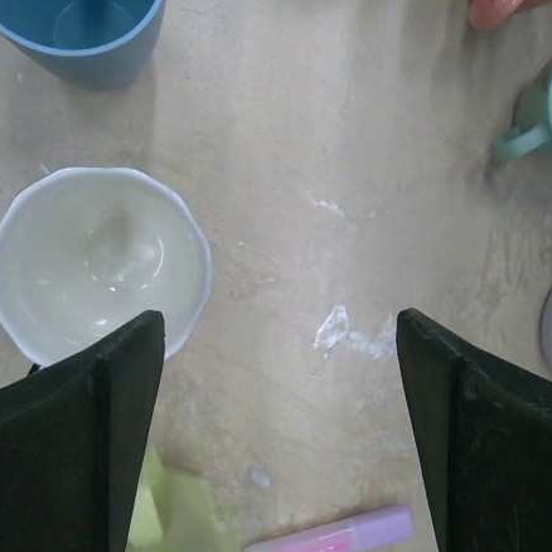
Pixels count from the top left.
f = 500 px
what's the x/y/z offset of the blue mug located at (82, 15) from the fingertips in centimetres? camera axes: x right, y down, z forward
-11.3, -15.9, 12.8
